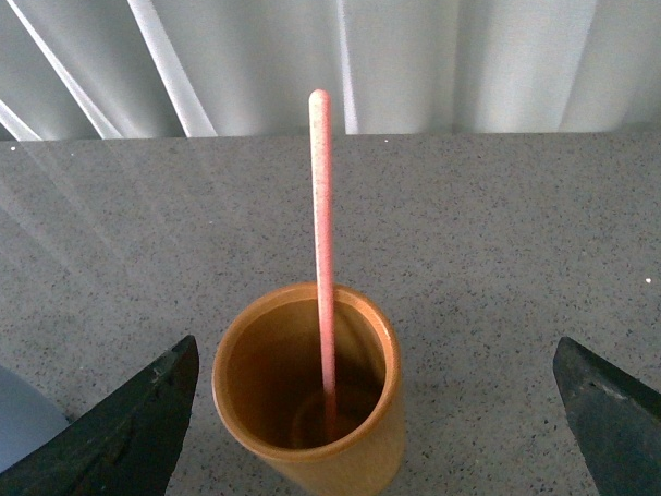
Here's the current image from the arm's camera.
<question>Say how far point 597,191 is from the pink chopstick near 325,257. Report lengths in millimeters.</question>
<answer>325</answer>
<question>If I drew a straight line from point 509,110 to point 643,444, how long would it be, in millimeters?</question>
<answer>434</answer>
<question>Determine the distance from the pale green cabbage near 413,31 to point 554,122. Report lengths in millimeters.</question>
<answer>Not found.</answer>
